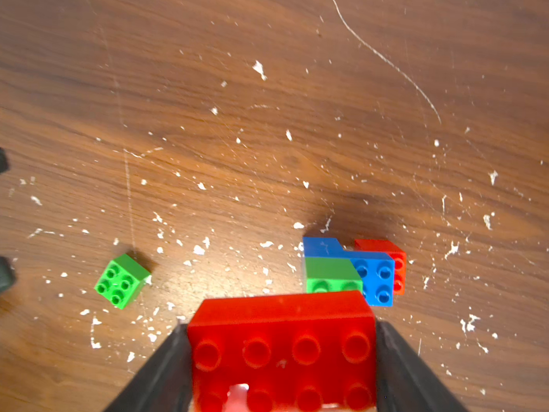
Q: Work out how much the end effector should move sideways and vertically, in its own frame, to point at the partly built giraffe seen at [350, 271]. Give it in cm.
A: 4.4 to the right and 2.3 down
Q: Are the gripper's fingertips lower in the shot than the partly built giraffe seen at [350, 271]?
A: yes
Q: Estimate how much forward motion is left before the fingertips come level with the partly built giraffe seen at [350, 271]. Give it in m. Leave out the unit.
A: 0.059
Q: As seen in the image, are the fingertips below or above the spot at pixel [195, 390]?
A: above
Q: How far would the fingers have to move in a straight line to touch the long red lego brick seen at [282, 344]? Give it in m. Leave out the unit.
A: 0.015
